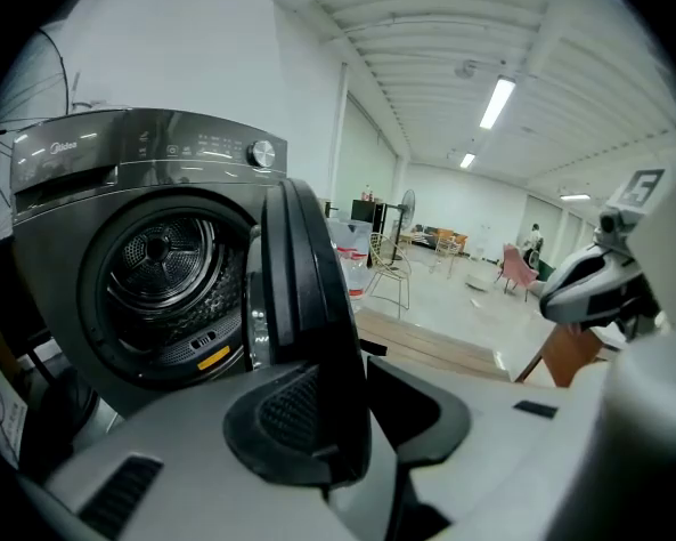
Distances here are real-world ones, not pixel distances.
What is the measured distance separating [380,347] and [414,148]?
561.1cm

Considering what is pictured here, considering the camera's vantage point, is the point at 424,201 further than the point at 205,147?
Yes

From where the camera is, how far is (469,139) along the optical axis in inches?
104.83

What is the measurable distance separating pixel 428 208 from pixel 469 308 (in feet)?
14.273

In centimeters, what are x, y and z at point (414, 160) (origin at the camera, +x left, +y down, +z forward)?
(-253.5, -373.2, 491.7)

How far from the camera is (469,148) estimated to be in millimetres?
3049

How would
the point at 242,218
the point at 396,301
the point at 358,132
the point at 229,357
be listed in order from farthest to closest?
the point at 358,132
the point at 396,301
the point at 229,357
the point at 242,218

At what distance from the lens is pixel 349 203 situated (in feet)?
8.955

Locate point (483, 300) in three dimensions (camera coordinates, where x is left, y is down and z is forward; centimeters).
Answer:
(-231.7, 48.0, 220.1)

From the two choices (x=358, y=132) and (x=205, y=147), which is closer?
(x=205, y=147)

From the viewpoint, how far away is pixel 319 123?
4.728 feet

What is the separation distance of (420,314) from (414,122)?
3863 millimetres

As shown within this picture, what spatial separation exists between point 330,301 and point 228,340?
19.97 inches

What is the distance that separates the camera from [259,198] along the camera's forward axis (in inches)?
15.52

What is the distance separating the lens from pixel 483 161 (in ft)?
10.959

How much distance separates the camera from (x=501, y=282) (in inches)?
122.31

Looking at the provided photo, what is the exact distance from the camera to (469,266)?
3896 millimetres

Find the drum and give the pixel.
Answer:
(163, 265)
